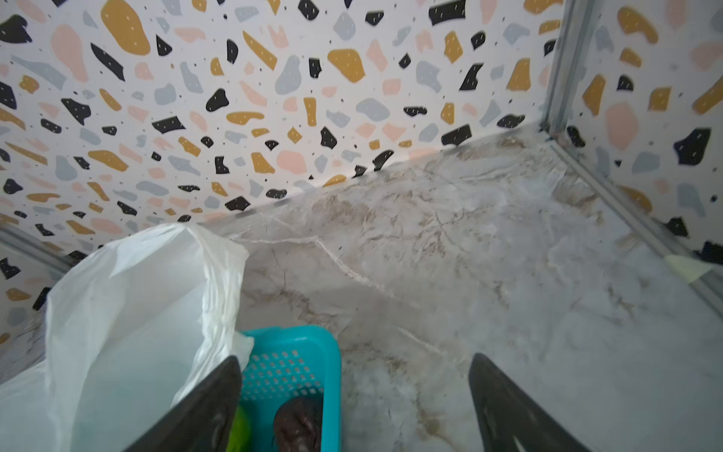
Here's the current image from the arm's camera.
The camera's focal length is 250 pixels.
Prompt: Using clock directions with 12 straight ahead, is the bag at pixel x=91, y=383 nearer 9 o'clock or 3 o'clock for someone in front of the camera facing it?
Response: 3 o'clock

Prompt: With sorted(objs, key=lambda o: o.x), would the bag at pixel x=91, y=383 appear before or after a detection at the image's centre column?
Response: Before

